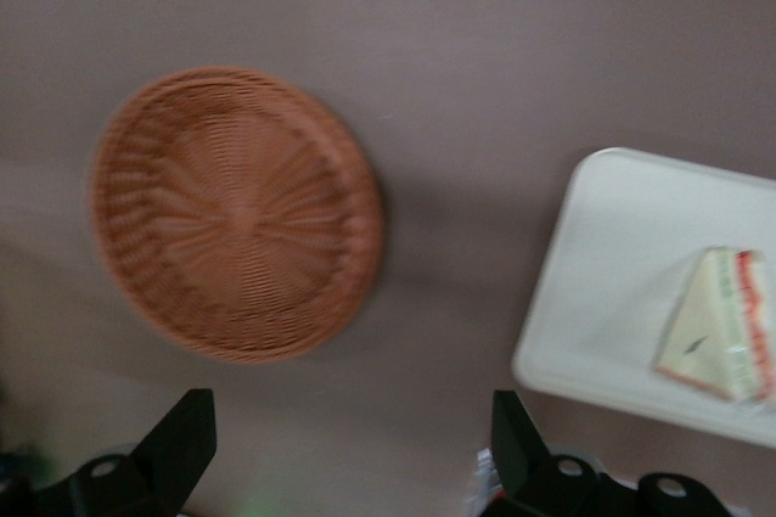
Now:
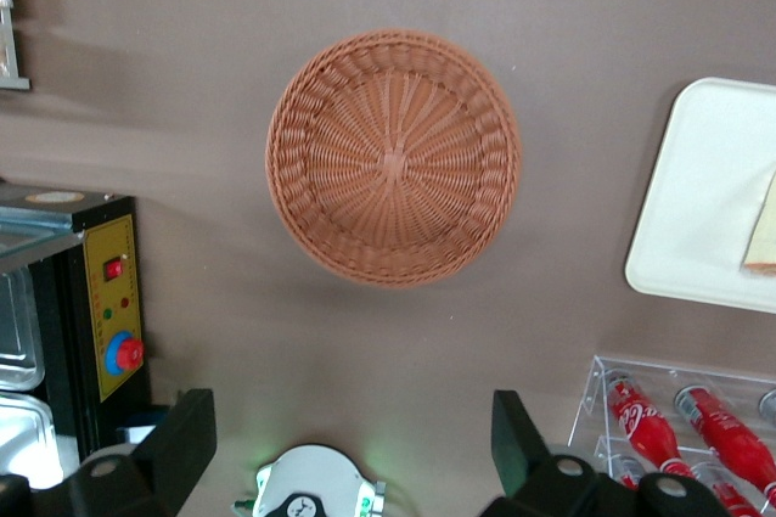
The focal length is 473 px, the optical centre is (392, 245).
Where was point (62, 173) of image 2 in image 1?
out of view
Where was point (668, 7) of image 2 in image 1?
[569, 58]
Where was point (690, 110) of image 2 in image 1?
[594, 182]
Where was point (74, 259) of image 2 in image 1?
out of view
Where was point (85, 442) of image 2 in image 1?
out of view
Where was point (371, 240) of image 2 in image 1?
[223, 302]
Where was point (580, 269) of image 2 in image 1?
[465, 353]
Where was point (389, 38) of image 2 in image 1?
[222, 77]
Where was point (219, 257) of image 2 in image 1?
[65, 302]
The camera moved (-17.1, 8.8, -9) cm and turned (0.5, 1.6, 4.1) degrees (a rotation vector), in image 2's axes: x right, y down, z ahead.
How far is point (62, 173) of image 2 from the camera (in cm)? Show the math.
Match in image 1: out of view, so can't triangulate
Estimated depth ~ 63.7 cm
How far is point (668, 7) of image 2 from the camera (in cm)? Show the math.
Match in image 1: (569, 58)
Lens distortion: small
With the camera's turn undone = (569, 58) rotated by (-0.5, -1.6, -4.1) degrees = (540, 53)
Disparity in x = 540 - 668 = -128 px
Pixels from centre = 540 - 392 = 148 px
Depth = (focal length * move right - pixels from centre * move ahead) / disparity = (473 * (-17.1) - 148 * (-9)) / (-128) = (-8088.3 - (-1332)) / (-128) = -6756.3 / (-128) = 52.8 cm
